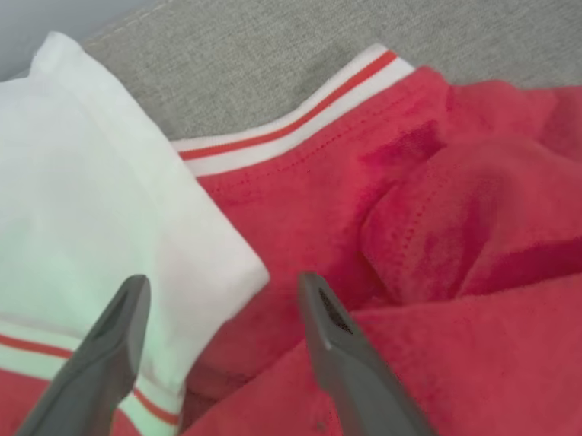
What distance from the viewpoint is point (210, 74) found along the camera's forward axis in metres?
0.149

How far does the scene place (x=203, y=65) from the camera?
15.1cm

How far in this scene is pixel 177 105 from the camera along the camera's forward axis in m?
0.145

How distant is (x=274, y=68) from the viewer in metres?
0.149

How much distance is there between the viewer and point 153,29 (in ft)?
0.498

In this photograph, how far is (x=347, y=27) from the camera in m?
0.152

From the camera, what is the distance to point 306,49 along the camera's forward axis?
5.94 inches

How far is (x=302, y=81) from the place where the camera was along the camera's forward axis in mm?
147

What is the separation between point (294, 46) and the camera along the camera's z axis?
15.2 centimetres
